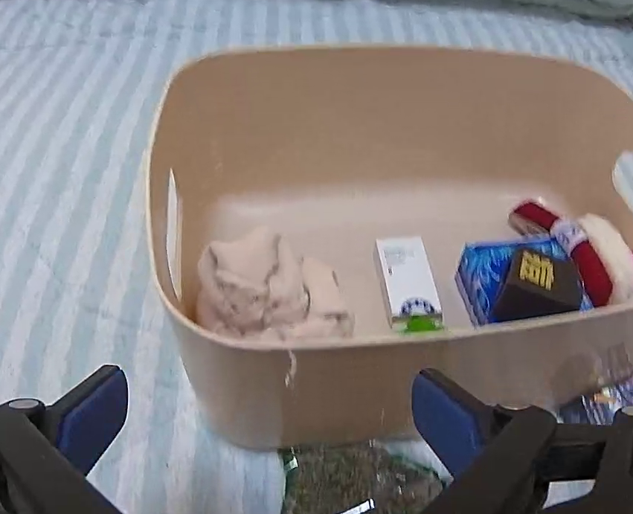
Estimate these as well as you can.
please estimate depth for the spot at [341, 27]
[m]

about 0.553 meters

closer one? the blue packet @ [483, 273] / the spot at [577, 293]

the spot at [577, 293]

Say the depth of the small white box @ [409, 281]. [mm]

about 335 millimeters

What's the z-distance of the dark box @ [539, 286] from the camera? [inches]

about 10.8 inches

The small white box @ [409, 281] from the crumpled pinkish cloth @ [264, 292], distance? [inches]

about 4.7 inches

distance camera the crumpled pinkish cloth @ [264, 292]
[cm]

about 24.7 centimeters

